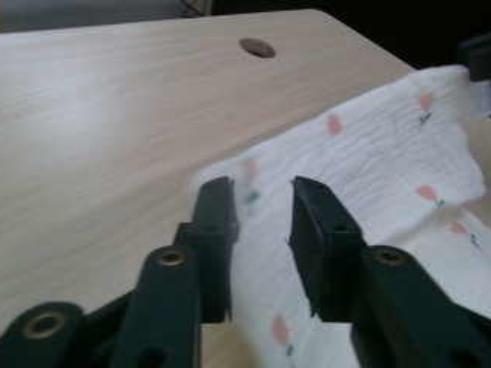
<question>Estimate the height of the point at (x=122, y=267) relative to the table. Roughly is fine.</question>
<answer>Its height is 0 cm.</answer>
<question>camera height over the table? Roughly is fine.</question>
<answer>It's 18 cm up.</answer>
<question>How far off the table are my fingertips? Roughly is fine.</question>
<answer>I'd estimate 10 cm.</answer>
